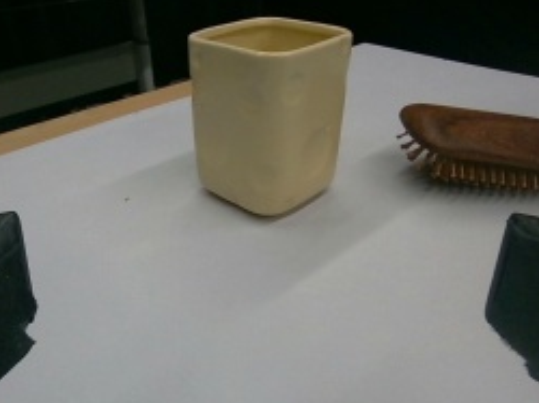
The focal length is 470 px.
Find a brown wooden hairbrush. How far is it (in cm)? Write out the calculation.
Location: (475, 147)
Edge pixels: (508, 188), (518, 118)
Apparent size = sqrt((518 - 508)^2 + (188 - 118)^2) = 71 px
Real size: about 5.1 cm
Depth = focal length * real size / apparent size = 470 * 5.1 / 71 = 33.8 cm
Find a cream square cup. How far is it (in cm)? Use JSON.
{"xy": [268, 63], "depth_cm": 25.4}
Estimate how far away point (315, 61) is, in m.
0.266
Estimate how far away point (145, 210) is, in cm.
33.8
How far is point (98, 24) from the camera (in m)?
1.757
